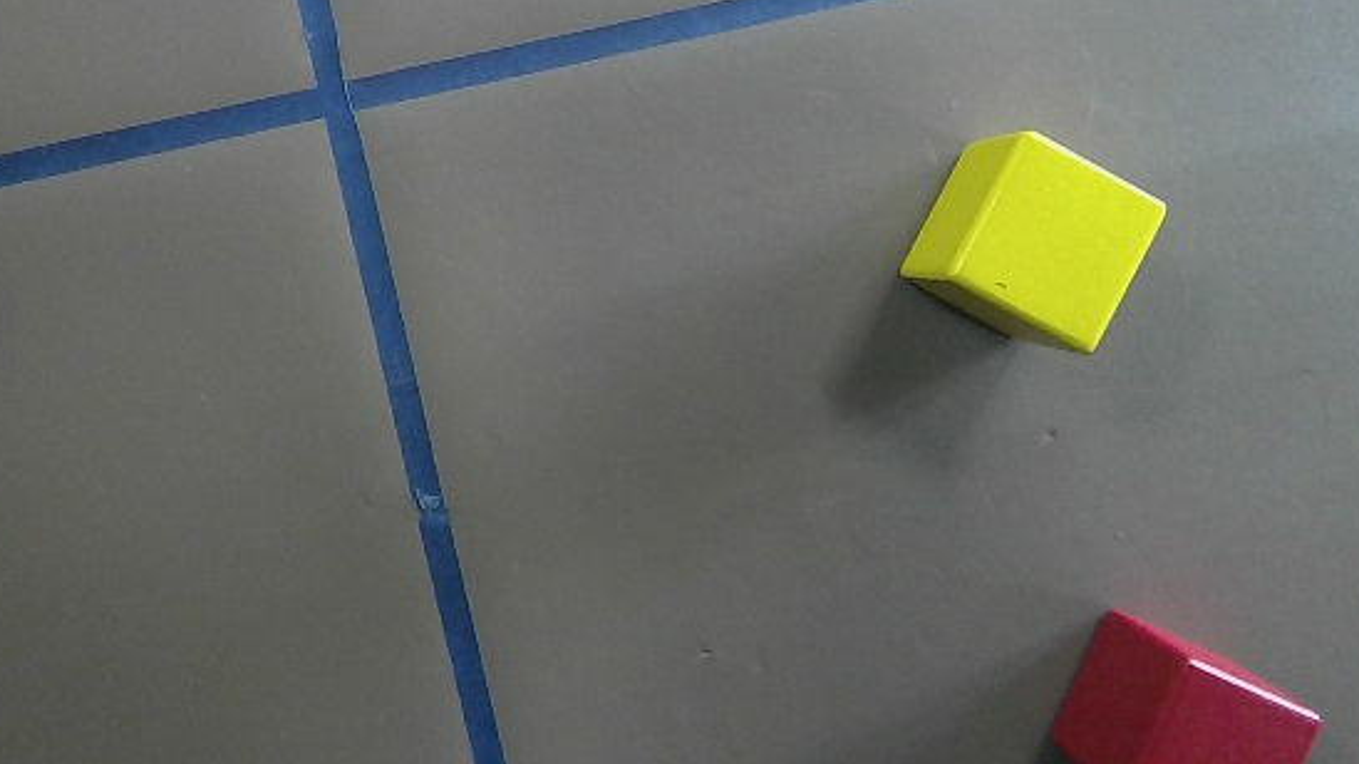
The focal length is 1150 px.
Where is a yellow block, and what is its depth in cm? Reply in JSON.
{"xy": [1035, 239], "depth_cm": 33.3}
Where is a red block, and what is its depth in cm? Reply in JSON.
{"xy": [1196, 742], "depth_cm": 34.3}
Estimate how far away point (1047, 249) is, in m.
0.33
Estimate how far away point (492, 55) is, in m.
0.37
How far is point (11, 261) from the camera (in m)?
0.36
